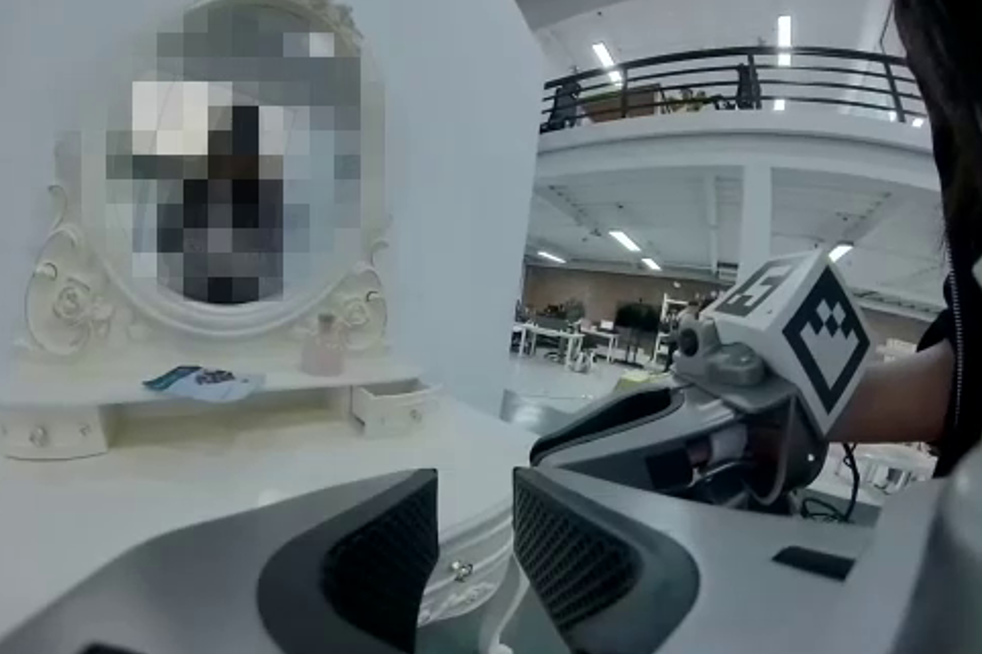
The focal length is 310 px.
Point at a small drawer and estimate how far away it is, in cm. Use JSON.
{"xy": [390, 410], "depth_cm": 49.4}
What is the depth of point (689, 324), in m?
0.166
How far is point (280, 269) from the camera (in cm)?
51.2
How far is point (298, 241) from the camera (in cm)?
53.2
